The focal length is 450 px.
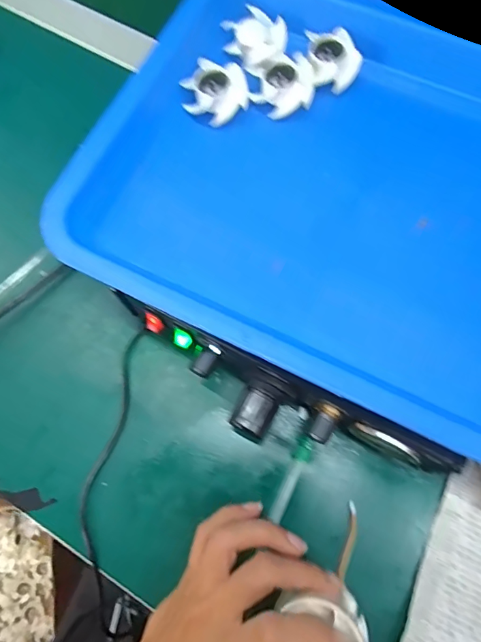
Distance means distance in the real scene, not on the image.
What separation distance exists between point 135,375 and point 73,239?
11.4cm

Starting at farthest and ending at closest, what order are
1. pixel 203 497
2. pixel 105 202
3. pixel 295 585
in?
pixel 203 497 > pixel 105 202 > pixel 295 585

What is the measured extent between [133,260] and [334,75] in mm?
190

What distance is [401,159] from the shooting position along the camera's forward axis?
0.324 metres

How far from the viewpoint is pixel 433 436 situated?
263 millimetres

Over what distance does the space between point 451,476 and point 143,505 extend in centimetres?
21.0

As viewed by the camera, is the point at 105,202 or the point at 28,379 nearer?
the point at 105,202

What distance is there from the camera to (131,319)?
1.131ft

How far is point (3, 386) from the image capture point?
0.335m

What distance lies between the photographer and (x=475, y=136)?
0.315 meters

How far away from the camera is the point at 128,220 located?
291mm

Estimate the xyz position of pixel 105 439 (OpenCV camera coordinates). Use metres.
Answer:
(-0.096, 0.084, 0.322)

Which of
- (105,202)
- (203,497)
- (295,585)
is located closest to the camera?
(295,585)

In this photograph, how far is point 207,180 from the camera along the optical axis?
0.316 metres

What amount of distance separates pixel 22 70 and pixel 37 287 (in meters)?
0.226

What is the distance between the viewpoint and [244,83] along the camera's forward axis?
0.315m

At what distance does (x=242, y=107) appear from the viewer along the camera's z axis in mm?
315

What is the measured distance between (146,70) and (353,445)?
0.952 feet

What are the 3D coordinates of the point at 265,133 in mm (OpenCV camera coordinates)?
(18, -133, 323)

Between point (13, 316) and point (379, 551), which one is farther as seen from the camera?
point (13, 316)

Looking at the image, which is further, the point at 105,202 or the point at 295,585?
the point at 105,202

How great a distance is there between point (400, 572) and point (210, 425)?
0.158m

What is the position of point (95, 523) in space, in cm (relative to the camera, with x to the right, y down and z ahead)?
(-9.7, 13.5, 30.3)
